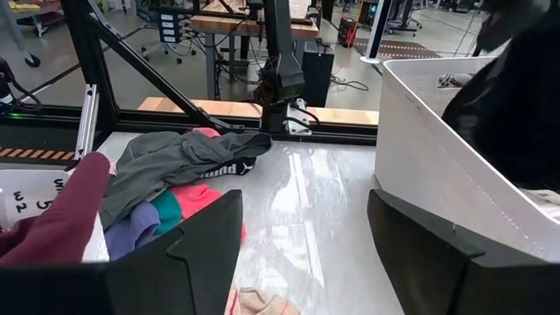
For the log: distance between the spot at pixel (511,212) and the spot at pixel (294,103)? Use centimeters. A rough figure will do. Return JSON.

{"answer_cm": 49}

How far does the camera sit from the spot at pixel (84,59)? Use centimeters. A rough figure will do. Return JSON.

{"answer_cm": 53}

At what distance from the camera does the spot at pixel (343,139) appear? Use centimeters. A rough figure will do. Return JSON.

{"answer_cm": 65}

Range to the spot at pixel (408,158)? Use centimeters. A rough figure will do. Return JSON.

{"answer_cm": 39}

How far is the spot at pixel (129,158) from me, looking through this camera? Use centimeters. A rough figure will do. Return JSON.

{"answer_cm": 45}

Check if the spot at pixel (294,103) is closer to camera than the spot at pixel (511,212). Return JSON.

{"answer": false}

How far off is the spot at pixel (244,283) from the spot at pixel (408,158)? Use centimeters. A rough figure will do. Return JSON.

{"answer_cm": 28}

